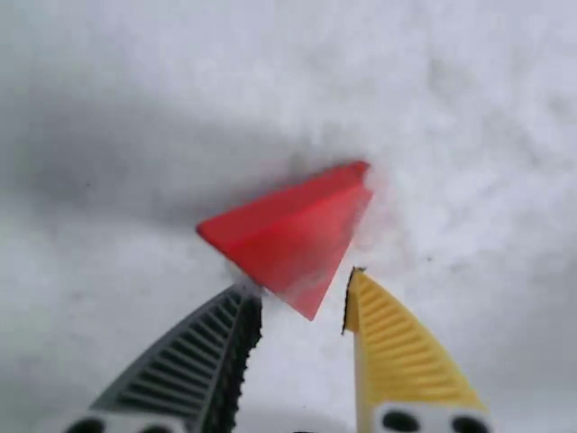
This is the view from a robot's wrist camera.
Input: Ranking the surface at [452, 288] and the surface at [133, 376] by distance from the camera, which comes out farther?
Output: The surface at [452, 288].
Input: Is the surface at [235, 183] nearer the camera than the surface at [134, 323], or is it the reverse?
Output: The surface at [235, 183].
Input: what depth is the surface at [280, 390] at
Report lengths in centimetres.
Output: 19.8 cm.
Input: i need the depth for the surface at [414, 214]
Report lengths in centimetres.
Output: 13.5 cm.
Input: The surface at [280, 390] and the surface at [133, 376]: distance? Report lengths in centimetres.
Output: 12.6 cm.
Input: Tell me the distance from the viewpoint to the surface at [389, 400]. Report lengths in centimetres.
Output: 8.5 cm.
